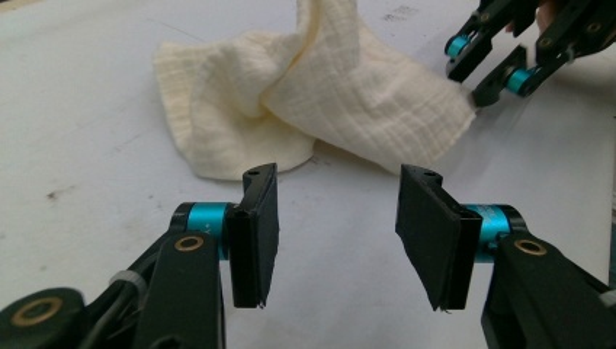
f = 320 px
- Assess if pixel (564, 201) is at a larger distance from the camera than pixel (140, 95). Return JSON.
- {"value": false}
- How far away does pixel (561, 213) sit from the point where this was shot? Measure in cm. A rough figure will do. Return JSON.
- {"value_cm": 19}
- Is pixel (548, 105) in front of pixel (300, 237), as seen from the camera? Return JSON.
- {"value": false}
- Estimate the distance from the camera to pixel (475, 73). Measure in cm. A rough figure will do. Return JSON.
- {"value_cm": 28}
- Depth reading at pixel (503, 182)? Measure in cm. A rough figure will do. Return JSON.
- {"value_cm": 20}
- I need the actual distance from pixel (300, 237) to pixel (140, 95), not the on-screen one. Measure in cm. A rough figure will do. Return JSON.
- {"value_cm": 17}
- Give me the direct distance from pixel (475, 73) to pixel (548, 105). Measure in cm. A rough figure will do. Return JSON.
- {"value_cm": 6}
